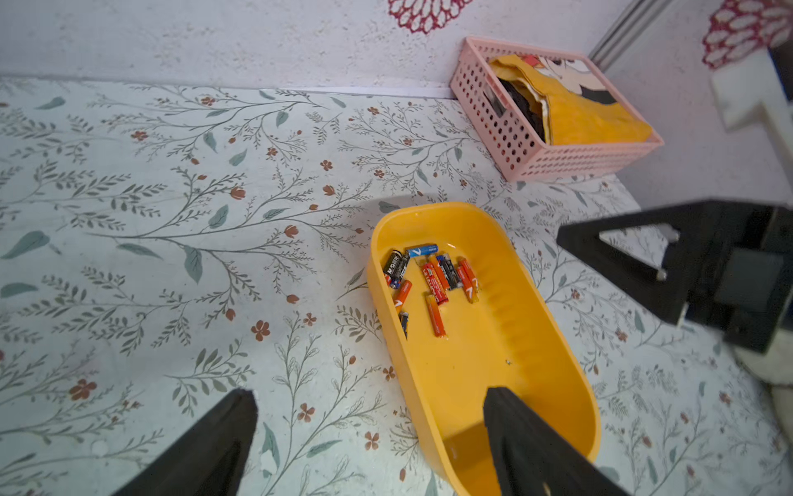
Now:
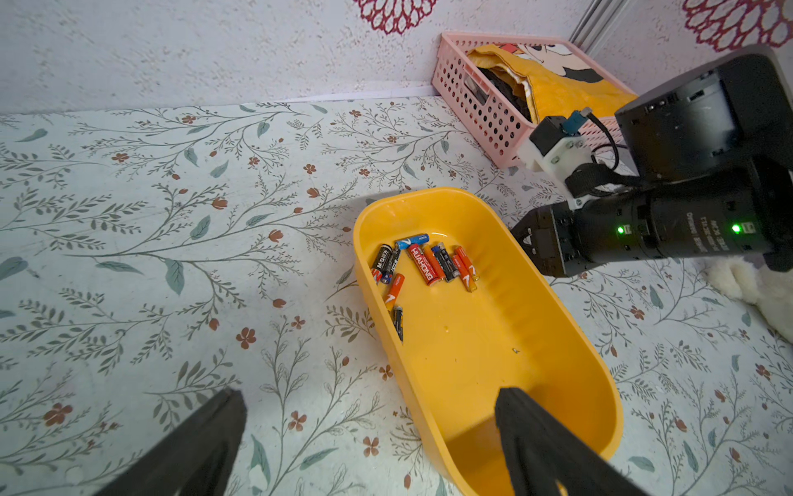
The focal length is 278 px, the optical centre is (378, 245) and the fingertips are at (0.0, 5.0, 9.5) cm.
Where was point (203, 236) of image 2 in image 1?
[221, 226]
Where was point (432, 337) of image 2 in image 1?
[433, 344]
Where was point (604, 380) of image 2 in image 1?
[585, 395]
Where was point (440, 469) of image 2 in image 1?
[433, 465]
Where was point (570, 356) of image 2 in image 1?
[557, 372]
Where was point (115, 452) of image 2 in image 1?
[137, 429]
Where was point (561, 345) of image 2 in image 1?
[550, 361]
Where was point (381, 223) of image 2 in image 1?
[396, 231]
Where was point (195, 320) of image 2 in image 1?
[212, 309]
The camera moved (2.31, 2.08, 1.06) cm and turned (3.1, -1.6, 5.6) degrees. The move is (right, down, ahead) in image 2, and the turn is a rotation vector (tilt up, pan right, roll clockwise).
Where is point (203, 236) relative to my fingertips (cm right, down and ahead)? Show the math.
In image 1: (221, 226)
Lens distortion: small
Corrected for the turn = (221, 226) rotated by (-3.1, 1.6, -5.6) degrees = (231, 256)
Shift in x = 231 − 203 = 28 px
Pixels from centre = 231 − 378 = -147 px
Depth = (focal length × move right − pixels from centre × move ahead) ÷ shift = (278 × 2.31 − (-147) × 1.06) ÷ 28 = (642.18 − (-155.82)) ÷ 28 = 798 ÷ 28 = 28.5 cm
Right of the camera ≈ -17.8 cm
Down from the camera ≈ -0.8 cm
From the fingertips = (right, down, depth) − fingertips = (-17.8, -0.8, 28.5) − (0.0, 5.0, 9.5) = (-17.8, -5.8, 19.0) cm
Is that point where the fingertips would close? no
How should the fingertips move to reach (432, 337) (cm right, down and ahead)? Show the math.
In image 1: (433, 344)
Lens distortion: small
Corrected for the turn = (433, 344) rotated by (-3.1, 1.6, -5.6) degrees = (453, 356)
Shift in x = 453 − 432 = 21 px
Pixels from centre = 453 − 378 = 75 px
Depth = (focal length × move right − pixels from centre × move ahead) ÷ shift = (278 × 2.31 − 75 × 1.06) ÷ 21 = (642.18 − 79.5) ÷ 21 = 562.68 ÷ 21 = 26.8 cm
Right of the camera ≈ 5.3 cm
Down from the camera ≈ 8.4 cm
From the fingertips = (right, down, depth) − fingertips = (5.3, 8.4, 26.8) − (0.0, 5.0, 9.5) = (5.3, 3.4, 17.3) cm
Is that point where the fingertips would close? no
